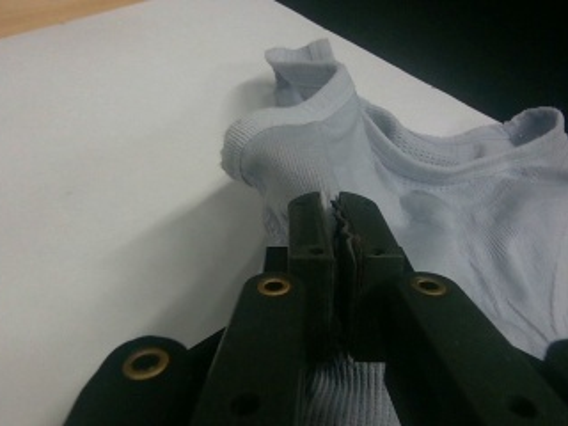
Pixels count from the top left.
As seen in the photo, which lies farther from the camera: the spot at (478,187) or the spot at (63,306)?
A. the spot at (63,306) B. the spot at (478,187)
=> B
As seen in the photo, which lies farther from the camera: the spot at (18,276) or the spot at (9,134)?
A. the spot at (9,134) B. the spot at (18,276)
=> A
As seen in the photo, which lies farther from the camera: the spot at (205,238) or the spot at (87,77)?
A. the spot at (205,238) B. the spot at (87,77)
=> B
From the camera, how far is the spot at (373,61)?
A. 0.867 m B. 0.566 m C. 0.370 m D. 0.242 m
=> C
